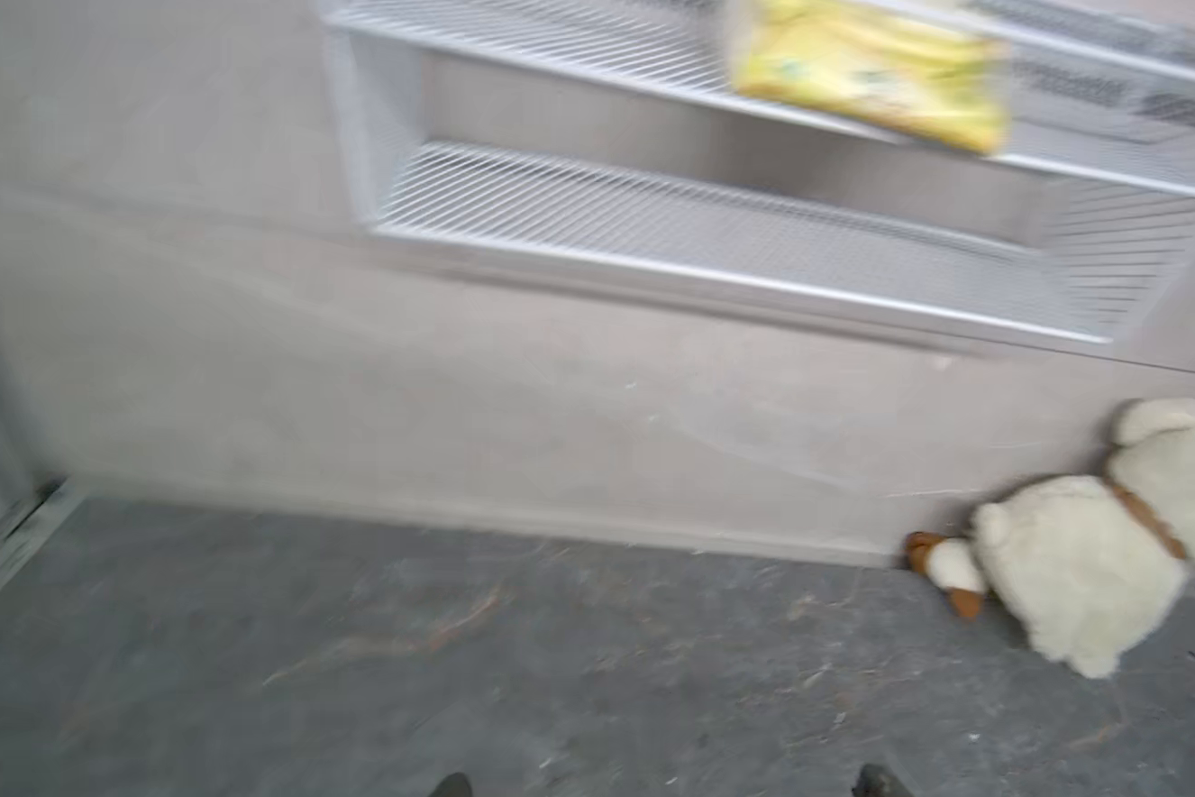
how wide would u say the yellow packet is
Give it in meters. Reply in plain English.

Looks like 0.046 m.

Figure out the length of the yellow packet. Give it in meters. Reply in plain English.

Approximately 0.117 m.

